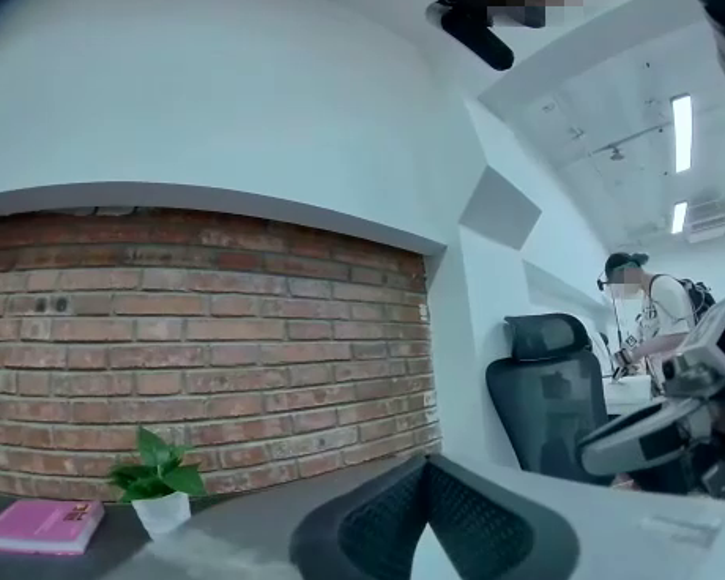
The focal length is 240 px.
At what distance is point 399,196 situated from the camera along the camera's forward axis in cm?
73.2

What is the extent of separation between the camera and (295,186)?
0.586 metres

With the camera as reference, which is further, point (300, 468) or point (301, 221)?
point (301, 221)

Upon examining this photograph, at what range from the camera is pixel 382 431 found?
615 mm

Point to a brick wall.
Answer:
(178,336)

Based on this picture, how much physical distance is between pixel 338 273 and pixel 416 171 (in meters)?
0.461

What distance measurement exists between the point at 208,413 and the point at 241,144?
0.632 metres

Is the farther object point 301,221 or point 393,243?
point 393,243

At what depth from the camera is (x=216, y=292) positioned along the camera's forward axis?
0.565 meters

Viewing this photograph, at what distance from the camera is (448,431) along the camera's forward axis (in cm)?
65.2

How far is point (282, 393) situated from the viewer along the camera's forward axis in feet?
1.814

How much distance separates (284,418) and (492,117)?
1325mm

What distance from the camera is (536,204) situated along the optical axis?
75.8 centimetres

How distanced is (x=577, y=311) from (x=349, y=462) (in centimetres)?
210.3

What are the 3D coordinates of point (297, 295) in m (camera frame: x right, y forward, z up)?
(-0.175, 0.647, -0.012)

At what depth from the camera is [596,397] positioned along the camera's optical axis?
0.511m

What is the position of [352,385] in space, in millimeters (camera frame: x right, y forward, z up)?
(-35, 629, -262)

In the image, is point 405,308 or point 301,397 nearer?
point 301,397
